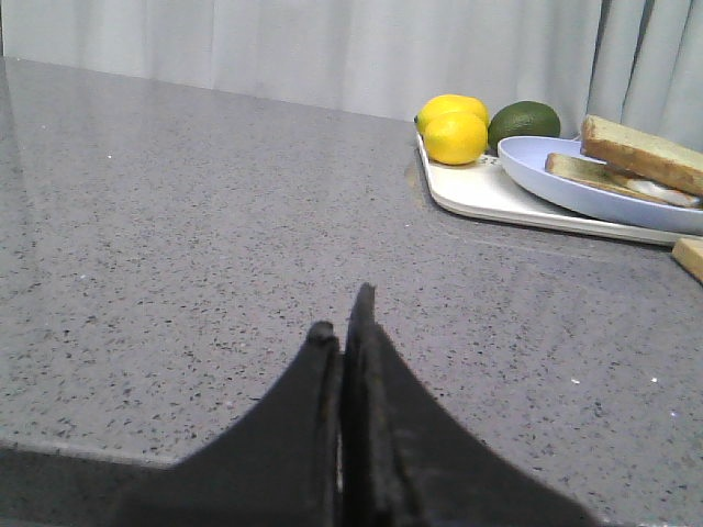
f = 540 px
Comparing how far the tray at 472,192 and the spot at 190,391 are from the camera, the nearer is the spot at 190,391.
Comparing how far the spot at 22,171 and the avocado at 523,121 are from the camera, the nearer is the spot at 22,171.
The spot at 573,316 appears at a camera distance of 31.8cm.
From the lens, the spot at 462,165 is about 58.1cm away.
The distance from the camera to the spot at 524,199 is 50.2cm.
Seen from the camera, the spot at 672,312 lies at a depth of 34.0cm.
